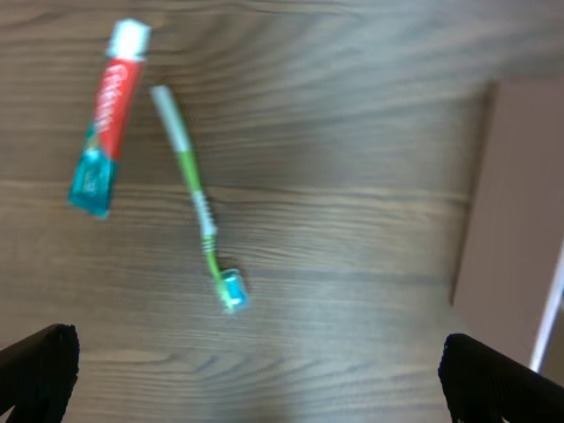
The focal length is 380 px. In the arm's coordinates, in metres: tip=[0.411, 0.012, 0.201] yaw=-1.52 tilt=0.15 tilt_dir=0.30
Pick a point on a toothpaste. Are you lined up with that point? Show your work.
Toothpaste: pixel (89, 194)
Going straight down, the gripper lands at: (266, 172)
Error right in the picture ≈ -0.138 m
Error up in the picture ≈ -0.017 m
Picture right, in the arm's axes = (cos(yaw), sin(yaw)) = (cos(-1.52), sin(-1.52)) = (0.051, -0.999)
Picture up, in the arm's axes = (-sin(yaw), cos(yaw)) = (0.999, 0.051)
Move = error right * picture right + error up * picture up = -0.138 * (0.051, -0.999) + (-0.017) * (0.999, 0.051) = (-0.024, 0.137) m
Goal = tip + move = (0.411, 0.012) + (-0.024, 0.137) = (0.387, 0.149) m
Distance to move = sqrt((-0.024)^2 + 0.137^2) = 0.139 m
Lined up (within 0.02 m)? 0.139 >= 0.02, so no
